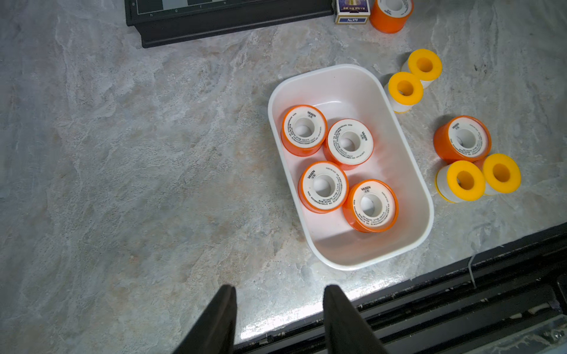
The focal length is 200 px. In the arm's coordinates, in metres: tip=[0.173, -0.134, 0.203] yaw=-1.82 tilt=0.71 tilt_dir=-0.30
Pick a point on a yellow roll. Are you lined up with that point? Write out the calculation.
Yellow roll: pixel (499, 167)
Spot straight below the gripper: (275, 251)
Gap right in the picture ~ 0.342 m
Gap up in the picture ~ 0.113 m
Picture right, in the arm's axes = (cos(yaw), sin(yaw)) = (cos(-1.82), sin(-1.82)) = (-0.247, -0.969)
Picture up, in the arm's axes = (-sin(yaw), cos(yaw)) = (0.969, -0.247)
Move = gap right * picture right + gap up * picture up = 0.342 * (-0.247, -0.969) + 0.113 * (0.969, -0.247) = (0.025, -0.359) m
Target = tip + move = (0.173, -0.134) + (0.025, -0.359) = (0.198, -0.493) m
Distance to move = sqrt(0.025**2 + (-0.359)**2) = 0.360 m
Lined up (within 0.02 m)? 0.360 >= 0.02, so no
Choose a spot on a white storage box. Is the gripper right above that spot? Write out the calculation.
White storage box: pixel (343, 89)
Spot straight below the gripper: (275, 251)
Gap right in the picture ~ 0.107 m
Gap up in the picture ~ 0.228 m
Picture right, in the arm's axes = (cos(yaw), sin(yaw)) = (cos(-1.82), sin(-1.82)) = (-0.247, -0.969)
Picture up, in the arm's axes = (-sin(yaw), cos(yaw)) = (0.969, -0.247)
Move = gap right * picture right + gap up * picture up = 0.107 * (-0.247, -0.969) + 0.228 * (0.969, -0.247) = (0.195, -0.160) m
Target = tip + move = (0.173, -0.134) + (0.195, -0.160) = (0.368, -0.294) m
Distance to move = sqrt(0.195**2 + (-0.160)**2) = 0.252 m
Lined up (within 0.02 m)? 0.252 >= 0.02, so no
